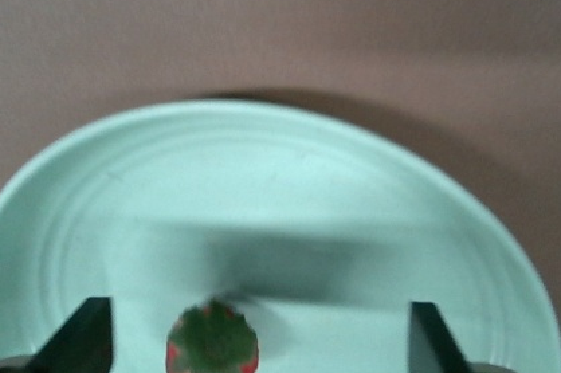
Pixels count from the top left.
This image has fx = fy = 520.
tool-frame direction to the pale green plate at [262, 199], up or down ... up
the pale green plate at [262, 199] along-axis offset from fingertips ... 1.0cm
